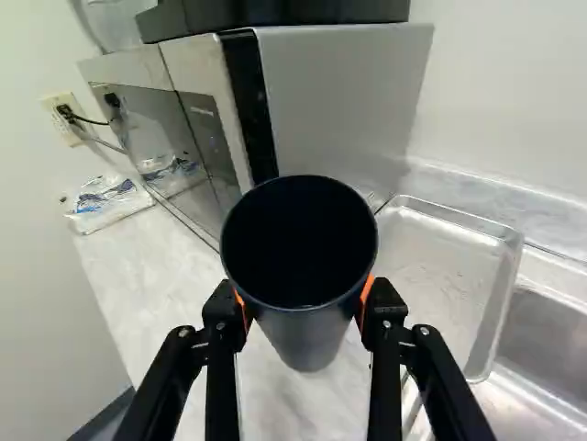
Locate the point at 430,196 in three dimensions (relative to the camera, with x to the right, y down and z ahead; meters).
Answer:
(0.287, -0.074, 0.488)

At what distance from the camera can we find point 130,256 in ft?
1.457

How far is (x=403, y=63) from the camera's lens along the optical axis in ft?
0.961

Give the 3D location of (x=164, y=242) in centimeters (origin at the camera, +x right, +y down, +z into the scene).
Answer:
(-29.6, 2.7, 47.2)

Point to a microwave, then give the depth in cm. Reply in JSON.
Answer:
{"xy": [276, 100], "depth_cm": 17.0}

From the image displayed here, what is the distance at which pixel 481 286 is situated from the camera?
34.4cm

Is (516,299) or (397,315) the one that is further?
(516,299)

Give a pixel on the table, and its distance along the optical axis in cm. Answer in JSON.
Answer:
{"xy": [148, 277], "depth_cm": 40.2}

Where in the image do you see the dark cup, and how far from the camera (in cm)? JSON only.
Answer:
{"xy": [300, 267], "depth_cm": 18.2}

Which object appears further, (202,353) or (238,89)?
(238,89)

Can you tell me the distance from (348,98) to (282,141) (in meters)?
0.102

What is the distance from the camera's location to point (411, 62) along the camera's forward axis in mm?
309

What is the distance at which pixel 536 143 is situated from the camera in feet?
1.172

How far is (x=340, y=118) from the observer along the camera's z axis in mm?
240

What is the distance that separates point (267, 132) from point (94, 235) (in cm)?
56.5

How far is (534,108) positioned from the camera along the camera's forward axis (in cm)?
33.8

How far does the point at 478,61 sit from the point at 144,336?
0.684 metres

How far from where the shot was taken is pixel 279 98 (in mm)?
171

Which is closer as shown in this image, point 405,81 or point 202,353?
point 202,353

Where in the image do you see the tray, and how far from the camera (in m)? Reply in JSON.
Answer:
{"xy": [445, 267], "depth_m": 0.376}

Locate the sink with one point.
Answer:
(555, 335)

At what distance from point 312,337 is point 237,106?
0.523 ft
